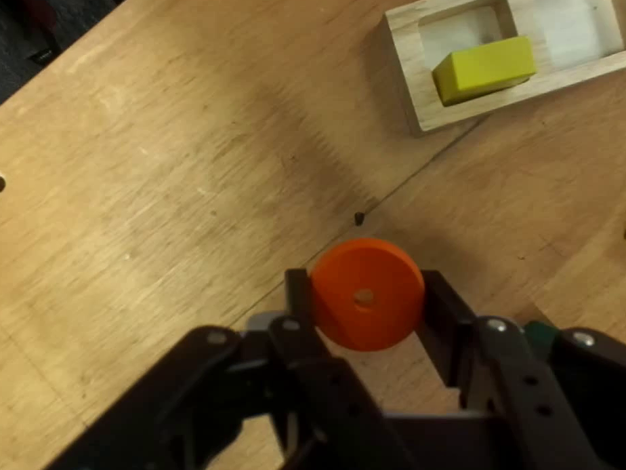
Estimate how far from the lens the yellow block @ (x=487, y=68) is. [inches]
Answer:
Depth: 7.7 in.
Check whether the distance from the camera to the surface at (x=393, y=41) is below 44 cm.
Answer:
yes
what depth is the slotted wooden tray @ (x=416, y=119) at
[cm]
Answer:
I'd say 21.5 cm.
